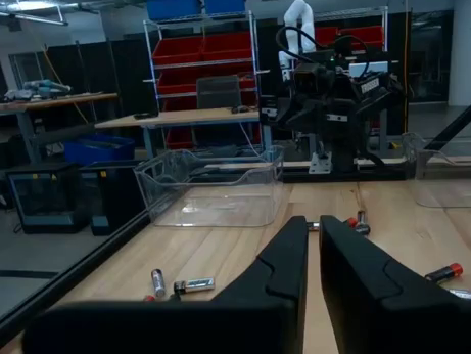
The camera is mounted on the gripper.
If I add a logo on one half, which half makes it overlap the red-tipped battery at pixel (452, 271), left or right? Answer: Right
Tracing a straight line with your finger from the small grey battery at pixel (156, 273) toward the red-tipped battery at pixel (452, 271), do you move left or right? Answer: Right
